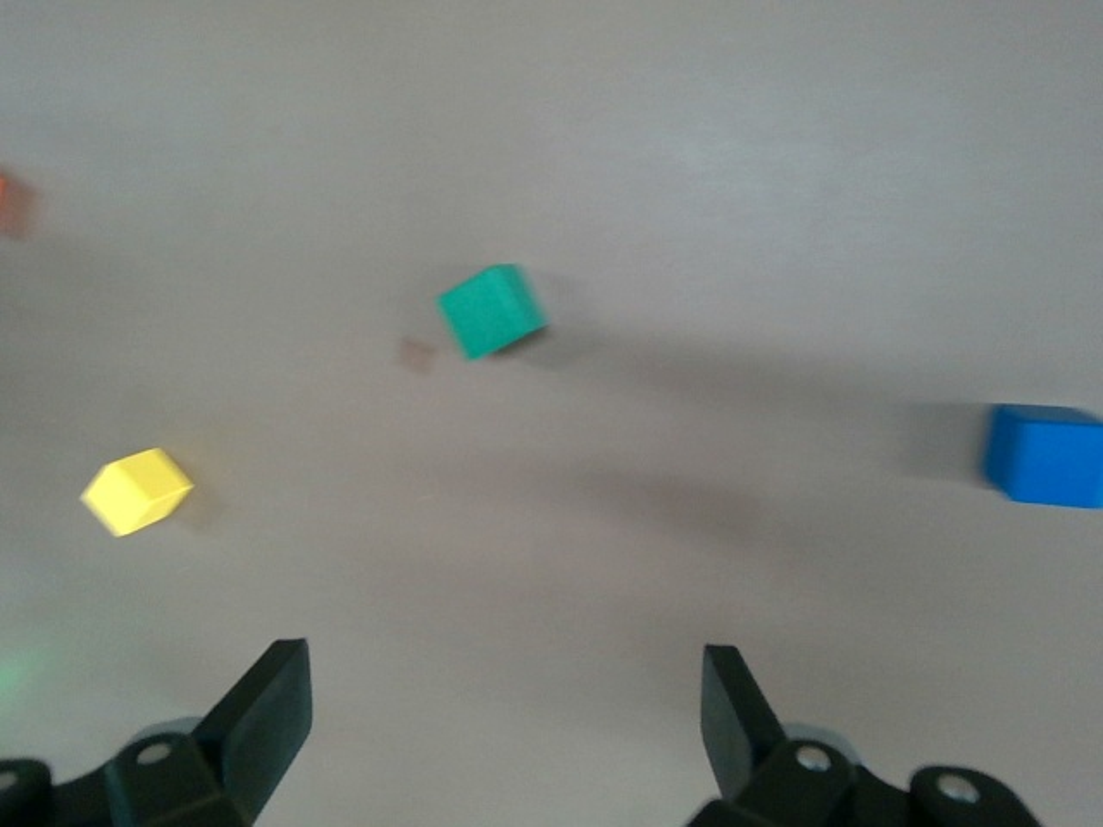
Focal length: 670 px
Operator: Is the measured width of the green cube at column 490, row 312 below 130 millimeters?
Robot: Yes.
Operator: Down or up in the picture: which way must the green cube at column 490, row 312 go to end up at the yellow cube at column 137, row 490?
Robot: down
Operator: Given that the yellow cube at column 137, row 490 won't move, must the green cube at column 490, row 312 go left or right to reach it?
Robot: left
